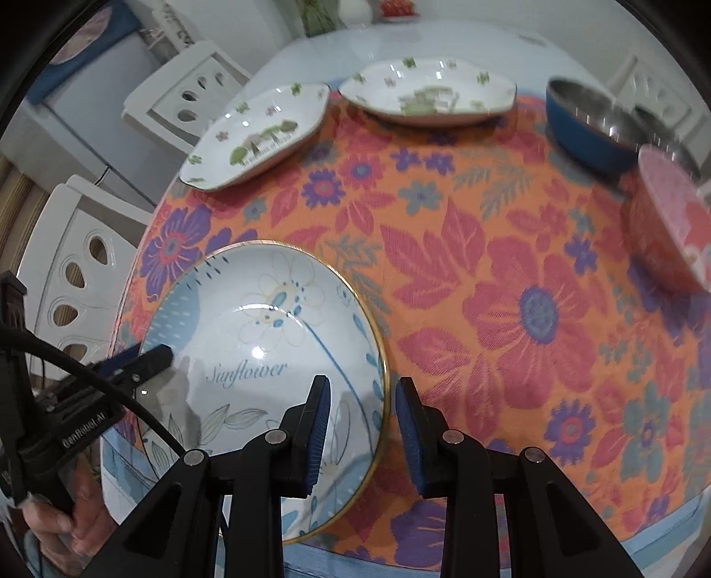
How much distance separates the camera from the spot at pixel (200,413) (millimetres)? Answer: 154 mm
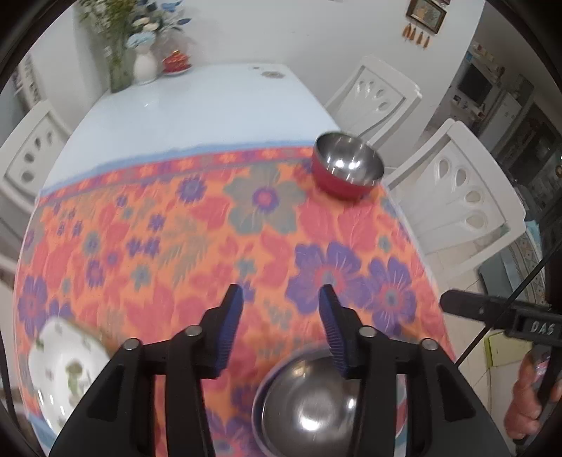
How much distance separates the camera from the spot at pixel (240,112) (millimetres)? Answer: 450 mm
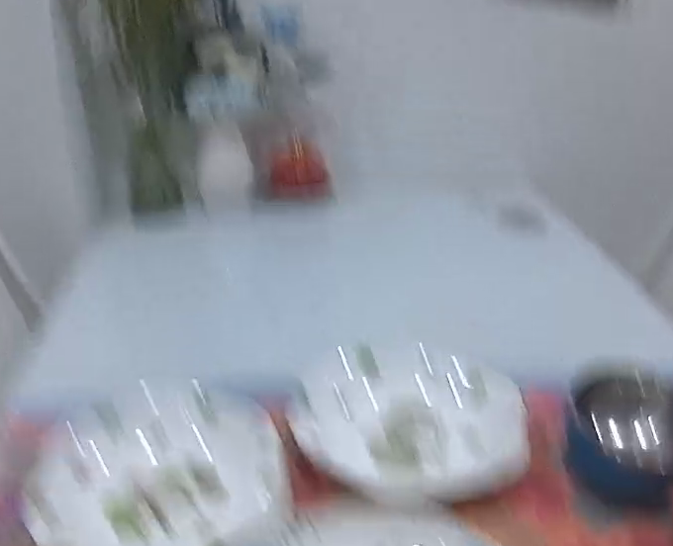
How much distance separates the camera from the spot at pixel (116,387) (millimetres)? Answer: 559 mm
